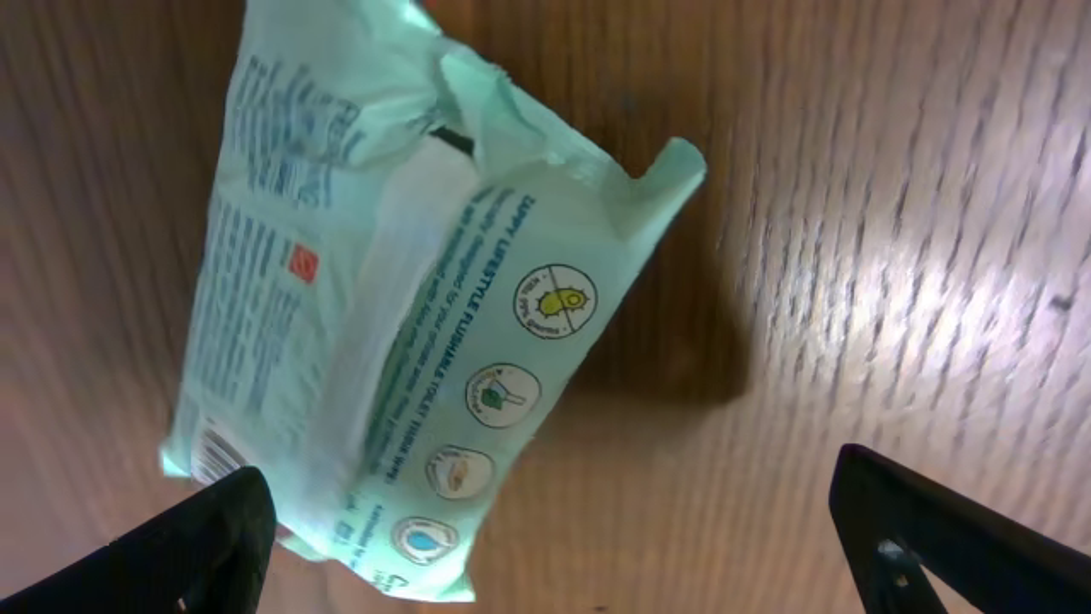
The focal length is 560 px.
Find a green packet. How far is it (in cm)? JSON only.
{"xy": [421, 263], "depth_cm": 8.6}
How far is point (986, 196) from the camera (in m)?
0.101
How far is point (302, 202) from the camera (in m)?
0.092
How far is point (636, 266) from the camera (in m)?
0.090
